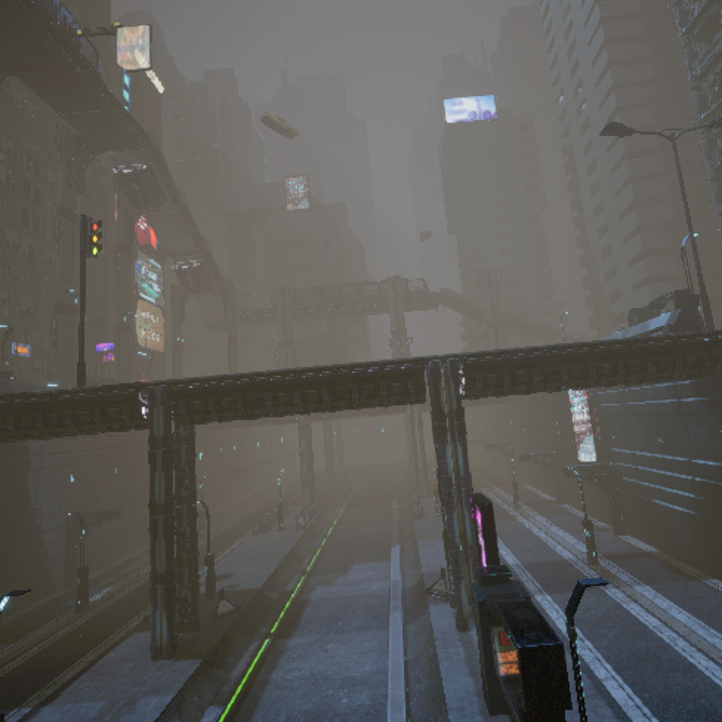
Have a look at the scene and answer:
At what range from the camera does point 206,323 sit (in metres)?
72.2

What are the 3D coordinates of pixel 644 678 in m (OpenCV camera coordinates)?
(9.71, 10.81, 16.01)

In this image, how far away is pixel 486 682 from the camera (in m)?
15.5

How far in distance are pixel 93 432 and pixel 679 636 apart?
1074 inches

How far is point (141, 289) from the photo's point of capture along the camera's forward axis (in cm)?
6832

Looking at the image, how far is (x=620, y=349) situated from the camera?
21.3 meters

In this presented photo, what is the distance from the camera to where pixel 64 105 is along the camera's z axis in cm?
4114

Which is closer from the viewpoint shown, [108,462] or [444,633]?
[444,633]

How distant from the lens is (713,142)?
3571 centimetres

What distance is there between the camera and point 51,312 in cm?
5177

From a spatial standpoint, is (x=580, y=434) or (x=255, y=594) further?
(x=580, y=434)

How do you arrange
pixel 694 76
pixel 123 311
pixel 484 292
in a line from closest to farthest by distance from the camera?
pixel 694 76 → pixel 123 311 → pixel 484 292

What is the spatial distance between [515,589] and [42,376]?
50782 mm

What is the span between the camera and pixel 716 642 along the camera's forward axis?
17.6m

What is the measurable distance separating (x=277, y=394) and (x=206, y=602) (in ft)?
48.1

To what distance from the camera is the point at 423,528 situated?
134 ft

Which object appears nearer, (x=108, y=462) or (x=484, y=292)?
(x=108, y=462)

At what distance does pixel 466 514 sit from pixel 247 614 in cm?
1406

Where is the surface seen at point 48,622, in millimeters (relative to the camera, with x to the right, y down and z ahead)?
(-17436, 14592, 28303)

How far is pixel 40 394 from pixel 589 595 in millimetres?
28250

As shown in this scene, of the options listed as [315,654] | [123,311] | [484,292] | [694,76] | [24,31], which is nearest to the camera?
[315,654]

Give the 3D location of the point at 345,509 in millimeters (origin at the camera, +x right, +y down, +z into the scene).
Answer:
(-1731, 18386, 59824)

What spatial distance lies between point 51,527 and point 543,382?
33330 mm
